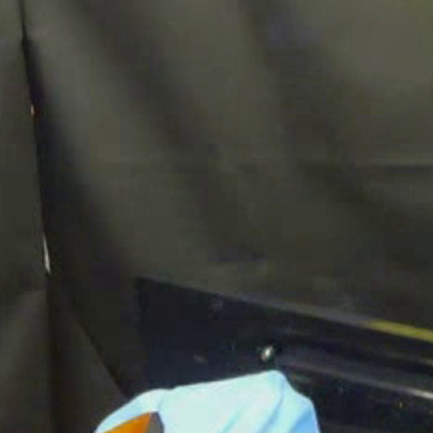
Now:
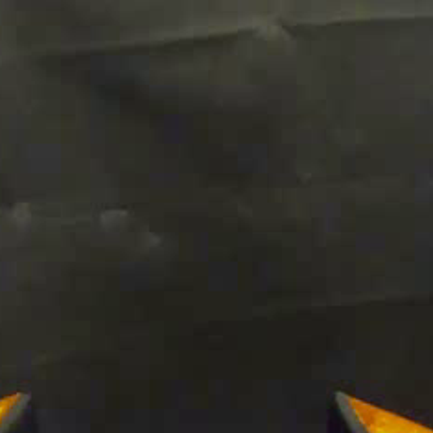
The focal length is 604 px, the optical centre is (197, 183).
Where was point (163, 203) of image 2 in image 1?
[363, 276]
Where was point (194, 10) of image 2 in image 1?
[410, 144]
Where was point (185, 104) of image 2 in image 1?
[393, 207]
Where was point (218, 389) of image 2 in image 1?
hidden
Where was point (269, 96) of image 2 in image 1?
out of view
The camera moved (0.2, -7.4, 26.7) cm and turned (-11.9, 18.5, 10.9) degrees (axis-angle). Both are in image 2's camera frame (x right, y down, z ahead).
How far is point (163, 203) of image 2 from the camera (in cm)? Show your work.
Same point in image 1: (363, 276)
Lens distortion: too large to triangulate
Depth by eye ~ 64.1 cm
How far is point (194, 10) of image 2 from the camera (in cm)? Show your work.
Same point in image 1: (410, 144)
Lens distortion: too large to triangulate
Depth by eye ~ 53.8 cm
